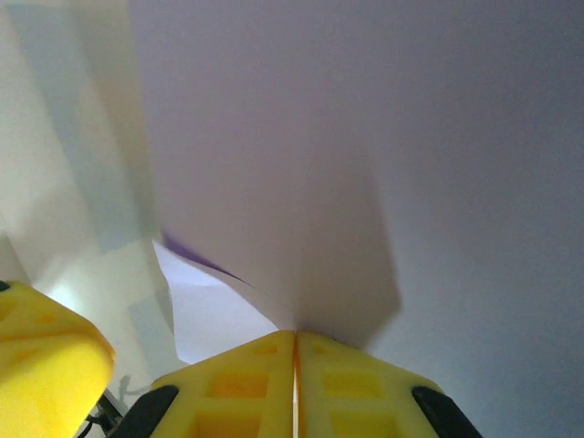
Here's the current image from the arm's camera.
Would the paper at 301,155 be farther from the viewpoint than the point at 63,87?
no

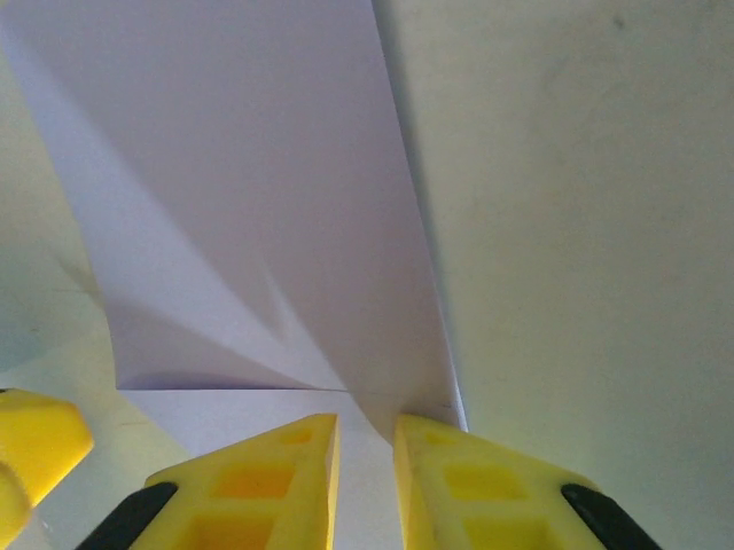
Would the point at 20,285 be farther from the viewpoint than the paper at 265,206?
yes

